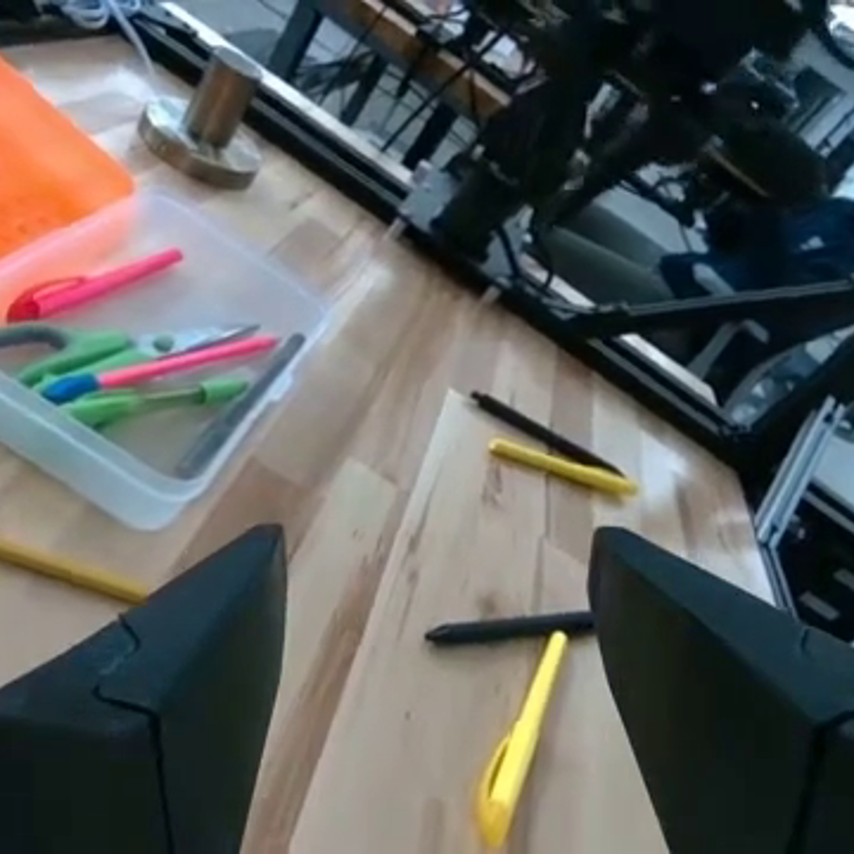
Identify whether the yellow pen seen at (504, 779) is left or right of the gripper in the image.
right

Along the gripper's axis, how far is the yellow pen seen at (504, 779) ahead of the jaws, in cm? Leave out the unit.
15.9

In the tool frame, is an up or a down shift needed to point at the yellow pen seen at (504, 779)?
down

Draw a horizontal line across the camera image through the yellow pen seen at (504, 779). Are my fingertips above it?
yes

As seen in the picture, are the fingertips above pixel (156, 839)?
yes

